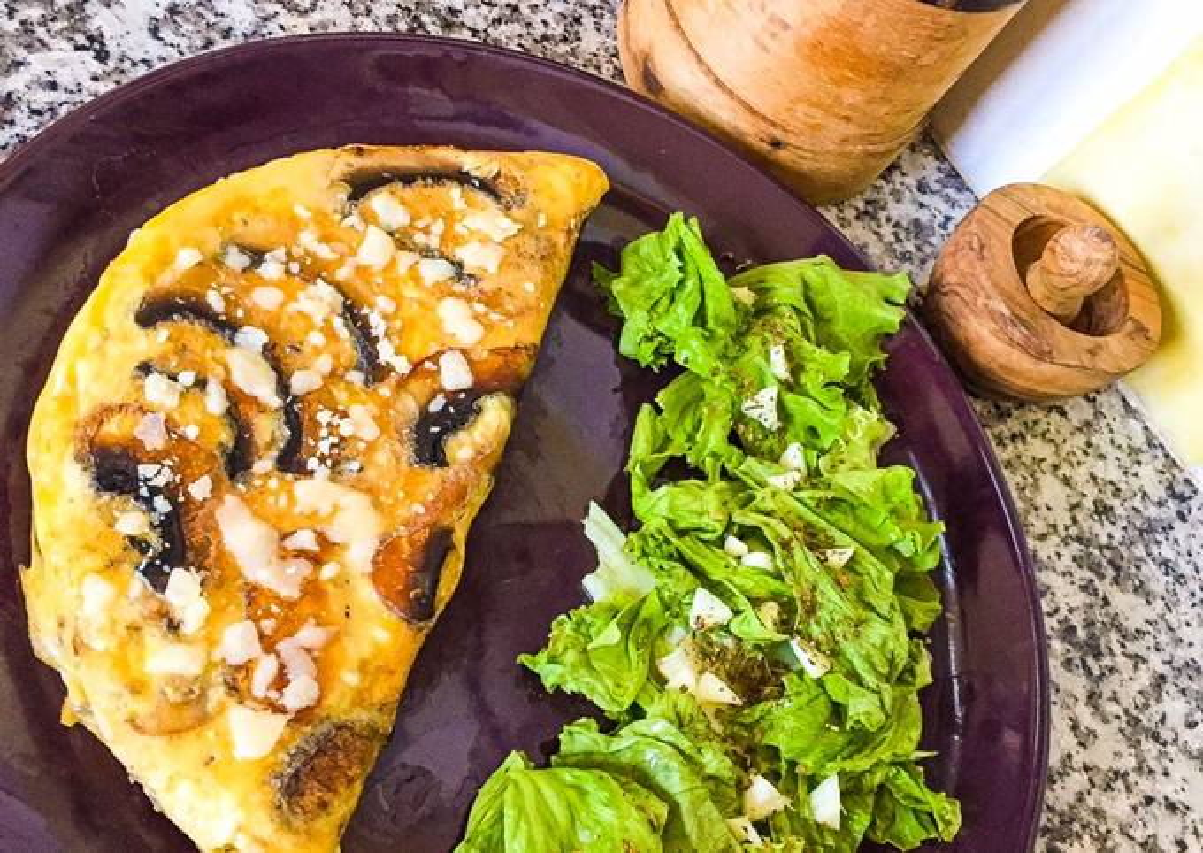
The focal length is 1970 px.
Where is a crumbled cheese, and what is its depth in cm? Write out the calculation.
Location: (259, 549)
Opposite edges: (222, 501), (298, 593)
Size in pixels = sqrt((298 - 222)**2 + (593 - 501)**2) = 119 px
True size ~ 2.7 cm
Depth = focal length * true size / size in pixels = 1970 * 2.7 / 119 = 44.7 cm
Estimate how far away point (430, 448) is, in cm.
46.9
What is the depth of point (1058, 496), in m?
0.577
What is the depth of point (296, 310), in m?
0.463
